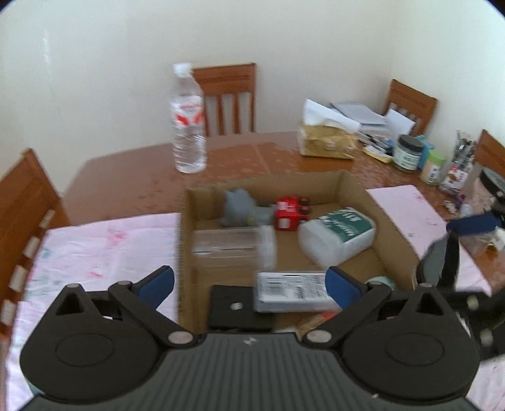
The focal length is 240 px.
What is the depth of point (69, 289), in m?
0.07
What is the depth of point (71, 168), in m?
1.12
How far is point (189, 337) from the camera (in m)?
0.06
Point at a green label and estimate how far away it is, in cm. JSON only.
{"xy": [351, 224], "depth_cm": 26.6}
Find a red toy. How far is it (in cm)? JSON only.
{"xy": [290, 212], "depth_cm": 31.7}
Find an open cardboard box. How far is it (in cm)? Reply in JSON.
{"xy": [357, 187], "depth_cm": 31.9}
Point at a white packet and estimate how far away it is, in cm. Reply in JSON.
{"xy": [290, 291], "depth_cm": 23.2}
